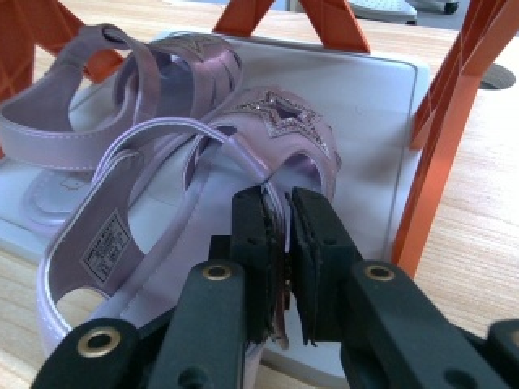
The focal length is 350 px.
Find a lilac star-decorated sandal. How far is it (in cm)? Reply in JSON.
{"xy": [265, 146], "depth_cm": 11.7}
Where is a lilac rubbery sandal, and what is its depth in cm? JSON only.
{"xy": [175, 78], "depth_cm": 21.1}
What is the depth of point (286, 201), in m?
0.11
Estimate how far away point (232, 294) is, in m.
0.06
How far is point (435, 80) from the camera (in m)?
0.18
